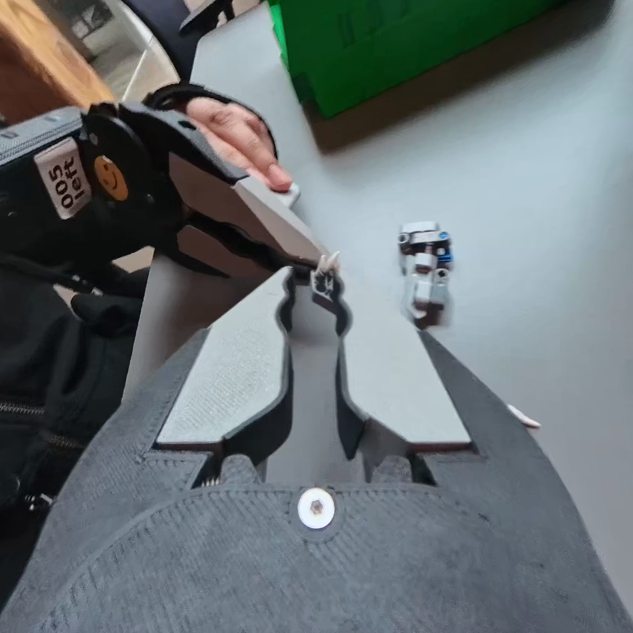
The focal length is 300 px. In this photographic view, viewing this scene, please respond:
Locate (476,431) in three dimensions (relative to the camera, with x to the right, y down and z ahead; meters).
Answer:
(0.035, 0.025, 0.068)

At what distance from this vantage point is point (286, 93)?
0.34m

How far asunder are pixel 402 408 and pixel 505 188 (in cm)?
18.8

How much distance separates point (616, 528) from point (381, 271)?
15.1 centimetres

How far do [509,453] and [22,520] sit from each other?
32.2 centimetres

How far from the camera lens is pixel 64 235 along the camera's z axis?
1.095ft

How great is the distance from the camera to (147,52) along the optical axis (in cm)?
332.9

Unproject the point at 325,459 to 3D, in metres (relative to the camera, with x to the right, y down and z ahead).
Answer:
(0.005, 0.074, 0.163)

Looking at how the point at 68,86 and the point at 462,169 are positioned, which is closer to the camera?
the point at 462,169

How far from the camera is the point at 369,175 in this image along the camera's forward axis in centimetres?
24.0

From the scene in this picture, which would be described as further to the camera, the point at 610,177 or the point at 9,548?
the point at 9,548

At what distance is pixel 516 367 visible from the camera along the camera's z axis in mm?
150

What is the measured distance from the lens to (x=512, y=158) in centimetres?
19.9

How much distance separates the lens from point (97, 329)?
310 mm

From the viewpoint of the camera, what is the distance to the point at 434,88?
256 mm

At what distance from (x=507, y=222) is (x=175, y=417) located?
0.20 m

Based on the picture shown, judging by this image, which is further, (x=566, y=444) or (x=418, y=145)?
(x=418, y=145)

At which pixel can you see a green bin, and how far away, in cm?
(423, 16), 22.8 cm
